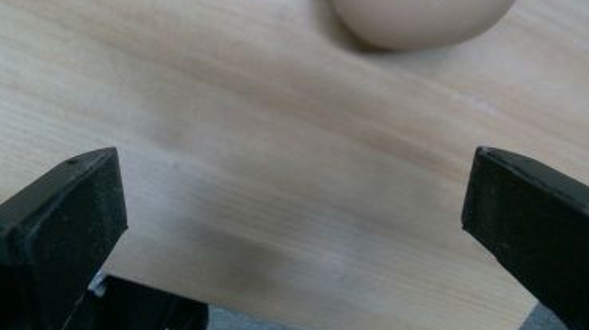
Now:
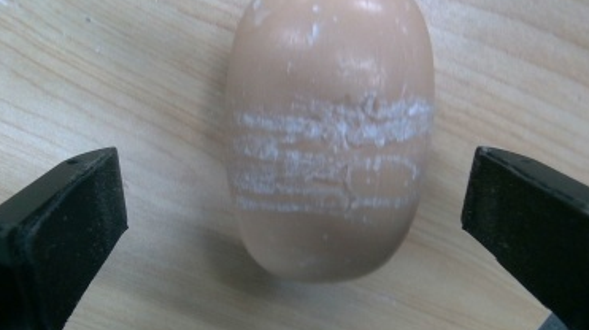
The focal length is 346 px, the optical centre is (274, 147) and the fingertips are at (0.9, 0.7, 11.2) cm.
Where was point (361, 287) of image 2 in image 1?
[454, 90]
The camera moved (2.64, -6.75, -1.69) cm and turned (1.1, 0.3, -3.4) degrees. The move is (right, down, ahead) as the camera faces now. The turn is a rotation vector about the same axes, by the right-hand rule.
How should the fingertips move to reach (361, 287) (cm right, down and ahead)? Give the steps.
In image 1: (454, 90)
Lens distortion: small
Without the rotation = (454, 90) rotated by (-1.1, -0.3, 3.4) degrees = (454, 108)
Shift in y = 108 − 287 = -179 px
Pixels from centre = 108 − 147 = -39 px
Depth = (focal length × move down − pixels from centre × move ahead) / shift = (346 × (-6.75) − (-39) × (-1.69)) / (-179) = (-2335.5 − 65.91) / (-179) = -2401.41 / (-179) = 13.4 cm
Right of the camera = (x − centre x) × depth / focal length = (361 − 274) × 13.4 / 346 = 3.4 cm
Down from the camera = (y − centre y) × depth / focal length = (287 − 147) × 13.4 / 346 = 5.4 cm
From the fingertips = (right, down, depth) − fingertips = (3.4, 5.4, 13.4) − (0.9, 0.7, 11.2) = (2.5, 4.7, 2.2) cm
Would the fingertips close on that exact spot? no
